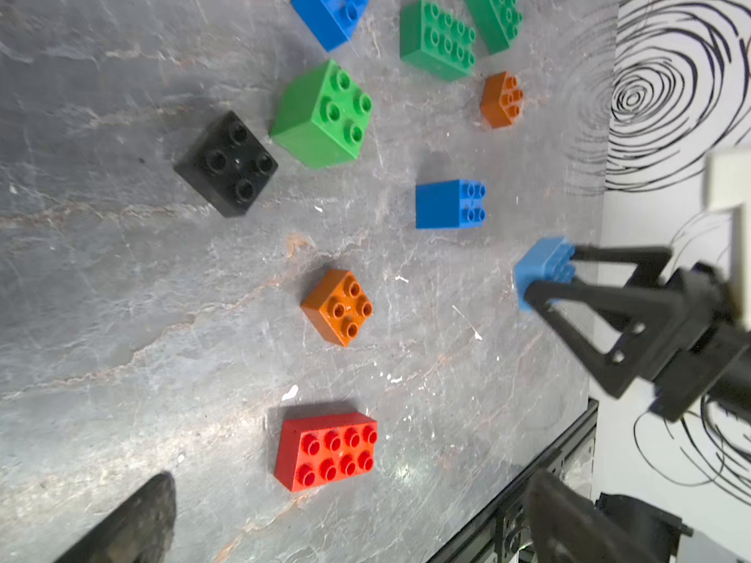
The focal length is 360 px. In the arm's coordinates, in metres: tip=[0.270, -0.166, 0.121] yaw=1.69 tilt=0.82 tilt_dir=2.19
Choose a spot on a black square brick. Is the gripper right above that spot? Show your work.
Black square brick: at (226, 165)
Spot straight below the gripper: (191, 373)
Gap right in the image: about 0.011 m
Gap up in the image: about 0.090 m
Image right, in the arm's axes = (cos(yaw), sin(yaw)) = (cos(1.69), sin(1.69)) = (-0.119, 0.993)
Image up, in the arm's axes = (-sin(yaw), cos(yaw)) = (-0.993, -0.119)
Move = gap right * image right + gap up * image up = 0.011 * (-0.119, 0.993) + 0.090 * (-0.993, -0.119) = (-0.091, 0.000) m
Target = tip + move = (0.270, -0.166) + (-0.091, 0.000) = (0.179, -0.166) m
Distance to move = sqrt((-0.091)^2 + 0.000^2) = 0.091 m
Lined up (within 0.02 m)? 0.091 >= 0.02, so no
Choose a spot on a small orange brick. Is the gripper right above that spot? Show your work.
Small orange brick: at (501, 98)
Spot straight below the gripper: (191, 373)
Gap right in the image: about 0.274 m
Gap up in the image: about 0.177 m
Image right, in the arm's axes = (cos(yaw), sin(yaw)) = (cos(1.69), sin(1.69)) = (-0.119, 0.993)
Image up, in the arm's axes = (-sin(yaw), cos(yaw)) = (-0.993, -0.119)
Move = gap right * image right + gap up * image up = 0.274 * (-0.119, 0.993) + 0.177 * (-0.993, -0.119) = (-0.208, 0.251) m
Target = tip + move = (0.270, -0.166) + (-0.208, 0.251) = (0.062, 0.085) m
Distance to move = sqrt((-0.208)^2 + 0.251^2) = 0.326 m
Lined up (within 0.02 m)? 0.326 >= 0.02, so no
